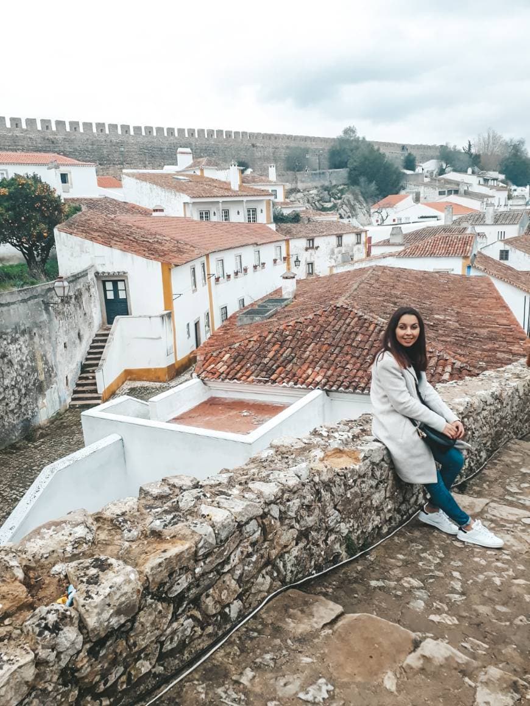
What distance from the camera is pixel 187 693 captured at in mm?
2070

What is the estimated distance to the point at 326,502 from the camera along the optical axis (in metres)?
3.03

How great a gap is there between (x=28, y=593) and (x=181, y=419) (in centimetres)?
693

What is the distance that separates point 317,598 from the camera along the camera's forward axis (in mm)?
2707

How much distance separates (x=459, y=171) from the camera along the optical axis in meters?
75.2

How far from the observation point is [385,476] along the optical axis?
3.47m

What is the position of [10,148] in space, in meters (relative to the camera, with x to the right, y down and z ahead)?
(-19.11, -15.37, 39.84)

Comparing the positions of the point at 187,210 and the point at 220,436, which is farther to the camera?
the point at 187,210

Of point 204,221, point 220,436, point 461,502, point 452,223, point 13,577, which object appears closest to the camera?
point 13,577

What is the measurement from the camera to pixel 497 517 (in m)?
3.76

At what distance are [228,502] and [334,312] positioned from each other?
27.3 ft

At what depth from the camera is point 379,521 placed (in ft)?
11.3

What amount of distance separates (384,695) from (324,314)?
29.0 feet

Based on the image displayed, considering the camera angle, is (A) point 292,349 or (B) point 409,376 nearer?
(B) point 409,376

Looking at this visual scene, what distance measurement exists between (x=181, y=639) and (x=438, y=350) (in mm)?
7551

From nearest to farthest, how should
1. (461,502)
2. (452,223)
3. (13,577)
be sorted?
(13,577), (461,502), (452,223)

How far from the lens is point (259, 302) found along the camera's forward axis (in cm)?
1503

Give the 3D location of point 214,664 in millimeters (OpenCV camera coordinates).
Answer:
(-213, 1307, 2229)

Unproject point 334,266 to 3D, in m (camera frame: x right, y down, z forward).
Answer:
(3.98, -4.97, 30.62)

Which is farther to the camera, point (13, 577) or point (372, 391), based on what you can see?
point (372, 391)

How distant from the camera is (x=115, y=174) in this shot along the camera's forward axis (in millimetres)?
46156

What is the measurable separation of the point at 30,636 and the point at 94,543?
60 cm

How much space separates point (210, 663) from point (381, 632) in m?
0.77
